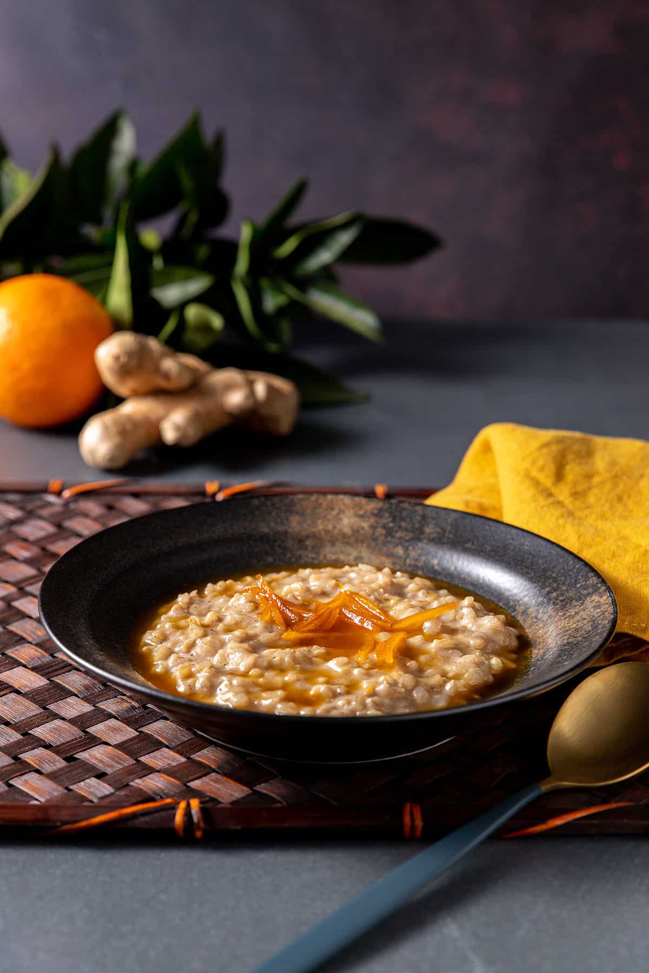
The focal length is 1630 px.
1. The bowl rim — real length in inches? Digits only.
7.6
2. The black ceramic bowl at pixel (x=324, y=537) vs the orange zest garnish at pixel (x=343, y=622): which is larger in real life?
black ceramic bowl
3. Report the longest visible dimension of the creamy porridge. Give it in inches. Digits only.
5.9
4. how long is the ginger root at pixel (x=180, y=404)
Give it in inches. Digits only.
4.9
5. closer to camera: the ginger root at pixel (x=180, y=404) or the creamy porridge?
creamy porridge
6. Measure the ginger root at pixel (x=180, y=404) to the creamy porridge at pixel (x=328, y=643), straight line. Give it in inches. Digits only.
14.2
